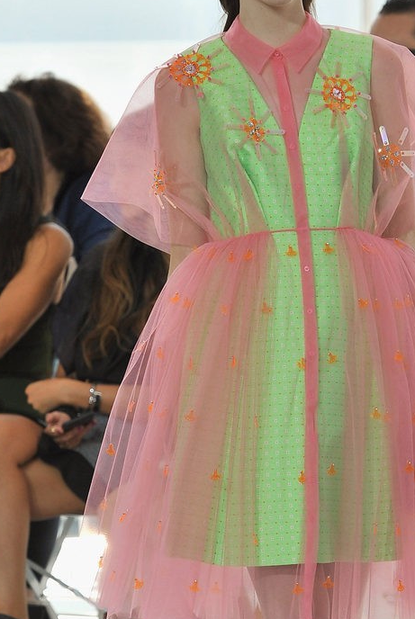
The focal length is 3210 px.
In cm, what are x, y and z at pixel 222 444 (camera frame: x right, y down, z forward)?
(2, 20, 470)

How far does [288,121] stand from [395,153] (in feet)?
0.68

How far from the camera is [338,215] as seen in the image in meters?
4.75

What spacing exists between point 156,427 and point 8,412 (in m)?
3.40

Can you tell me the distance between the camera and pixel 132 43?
38.1 ft

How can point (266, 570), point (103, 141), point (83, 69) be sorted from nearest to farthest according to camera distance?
1. point (266, 570)
2. point (103, 141)
3. point (83, 69)

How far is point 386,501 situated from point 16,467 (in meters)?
3.05

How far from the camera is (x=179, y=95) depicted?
15.9 ft

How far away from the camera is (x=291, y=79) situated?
4810 millimetres

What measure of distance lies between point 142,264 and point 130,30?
158 inches

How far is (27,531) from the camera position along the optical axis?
762cm

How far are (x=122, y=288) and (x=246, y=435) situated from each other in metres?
3.04

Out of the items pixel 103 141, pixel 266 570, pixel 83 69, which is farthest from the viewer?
pixel 83 69

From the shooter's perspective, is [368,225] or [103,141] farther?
[103,141]

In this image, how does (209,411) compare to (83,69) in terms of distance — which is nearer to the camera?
(209,411)

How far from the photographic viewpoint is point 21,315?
8.14m

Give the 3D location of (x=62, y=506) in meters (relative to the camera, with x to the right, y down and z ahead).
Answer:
(-0.35, 0.48, 7.81)

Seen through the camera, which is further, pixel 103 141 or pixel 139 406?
pixel 103 141

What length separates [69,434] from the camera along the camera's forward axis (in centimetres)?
762

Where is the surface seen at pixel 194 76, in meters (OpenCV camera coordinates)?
(-0.02, -0.35, 4.85)

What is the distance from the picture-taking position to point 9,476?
24.9ft

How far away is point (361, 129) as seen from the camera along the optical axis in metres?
4.81

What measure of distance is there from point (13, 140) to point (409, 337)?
376 centimetres
